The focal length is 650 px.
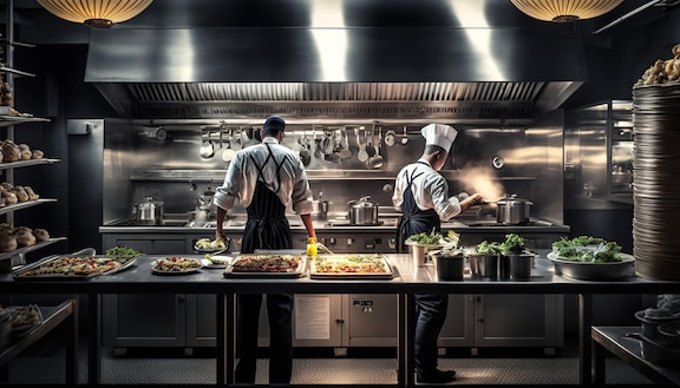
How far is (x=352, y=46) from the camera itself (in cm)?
610

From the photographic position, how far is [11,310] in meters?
3.61

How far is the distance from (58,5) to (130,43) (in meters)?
2.97

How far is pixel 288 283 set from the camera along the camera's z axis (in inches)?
136

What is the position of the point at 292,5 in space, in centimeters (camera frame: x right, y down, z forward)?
(-44, -175, 601)

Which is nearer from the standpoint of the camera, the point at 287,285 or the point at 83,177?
the point at 287,285

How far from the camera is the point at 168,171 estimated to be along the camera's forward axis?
22.3 feet

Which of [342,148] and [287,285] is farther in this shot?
[342,148]

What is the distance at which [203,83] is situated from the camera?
20.3 ft

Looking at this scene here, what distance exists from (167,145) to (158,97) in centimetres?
56

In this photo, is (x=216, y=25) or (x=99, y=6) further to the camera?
(x=216, y=25)

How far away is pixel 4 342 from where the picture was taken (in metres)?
3.39

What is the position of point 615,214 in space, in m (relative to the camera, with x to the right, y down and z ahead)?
(2.81, 0.20, 6.64)

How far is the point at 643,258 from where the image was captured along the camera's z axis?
11.2ft

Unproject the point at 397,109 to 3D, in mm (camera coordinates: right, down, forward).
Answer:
(597, -887, 6788)

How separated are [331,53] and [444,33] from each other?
3.55ft

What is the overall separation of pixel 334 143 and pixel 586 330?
358 centimetres

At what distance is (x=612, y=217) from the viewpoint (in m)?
6.64

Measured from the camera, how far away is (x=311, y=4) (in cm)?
590

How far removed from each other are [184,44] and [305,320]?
110 inches

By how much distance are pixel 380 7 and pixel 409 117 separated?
124cm
